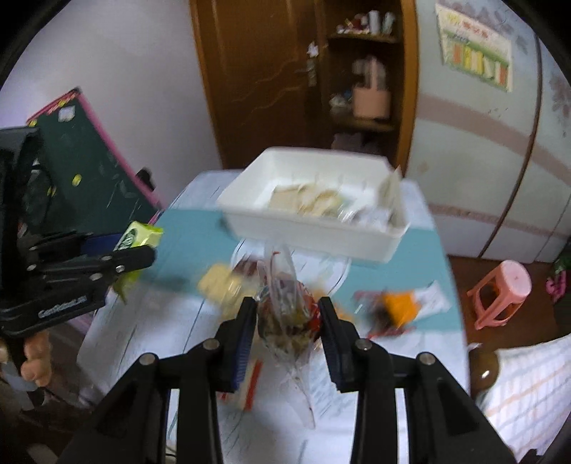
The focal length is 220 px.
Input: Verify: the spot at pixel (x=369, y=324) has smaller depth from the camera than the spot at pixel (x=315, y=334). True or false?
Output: false
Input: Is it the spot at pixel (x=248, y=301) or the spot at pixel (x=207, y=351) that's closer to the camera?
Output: the spot at pixel (x=207, y=351)
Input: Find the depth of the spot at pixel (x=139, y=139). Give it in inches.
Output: 33.8 inches
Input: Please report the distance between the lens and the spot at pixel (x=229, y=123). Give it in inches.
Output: 57.8 inches
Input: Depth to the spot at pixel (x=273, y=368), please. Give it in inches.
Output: 9.7 inches
